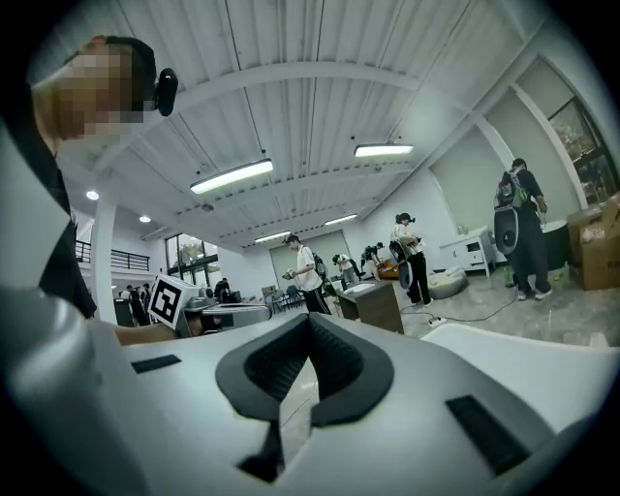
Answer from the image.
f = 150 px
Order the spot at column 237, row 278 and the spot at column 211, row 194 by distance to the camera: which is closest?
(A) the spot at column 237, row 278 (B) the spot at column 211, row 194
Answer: (B) the spot at column 211, row 194
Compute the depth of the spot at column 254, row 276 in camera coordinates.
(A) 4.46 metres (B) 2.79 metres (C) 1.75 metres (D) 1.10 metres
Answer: (A) 4.46 metres
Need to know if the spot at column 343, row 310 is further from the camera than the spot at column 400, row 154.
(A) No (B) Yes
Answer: (A) No
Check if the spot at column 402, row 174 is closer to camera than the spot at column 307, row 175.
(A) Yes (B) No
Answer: (B) No
